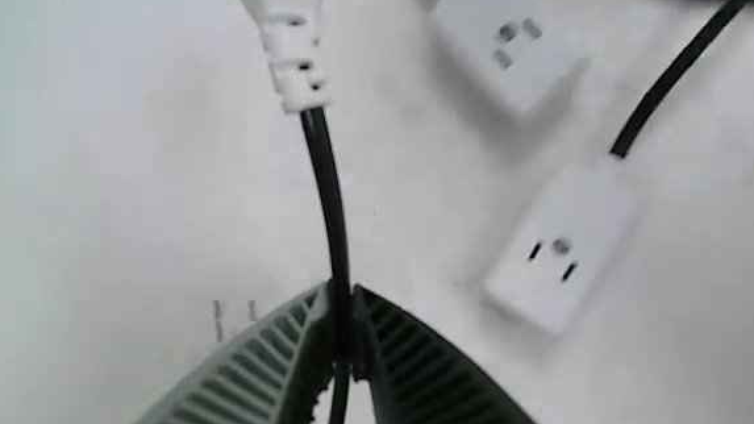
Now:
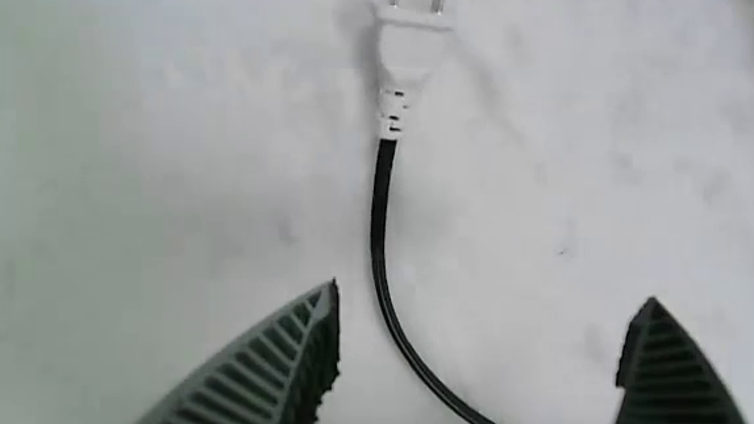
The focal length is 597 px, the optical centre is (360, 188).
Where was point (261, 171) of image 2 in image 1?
out of view
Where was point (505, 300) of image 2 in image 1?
out of view
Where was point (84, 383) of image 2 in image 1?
out of view
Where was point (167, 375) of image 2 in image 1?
out of view
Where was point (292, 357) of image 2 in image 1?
on the gripper
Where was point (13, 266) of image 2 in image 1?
out of view
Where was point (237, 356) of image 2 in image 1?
on the gripper
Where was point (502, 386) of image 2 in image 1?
out of view
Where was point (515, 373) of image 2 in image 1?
out of view
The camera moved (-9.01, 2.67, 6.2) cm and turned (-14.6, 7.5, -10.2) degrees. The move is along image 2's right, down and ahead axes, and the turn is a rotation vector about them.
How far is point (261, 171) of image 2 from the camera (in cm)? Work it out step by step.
Match in image 1: out of view, so can't triangulate
Depth by eye ~ 17.8 cm
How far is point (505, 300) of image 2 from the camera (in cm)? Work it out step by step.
Match in image 1: out of view, so can't triangulate
Depth by eye ~ 17.8 cm
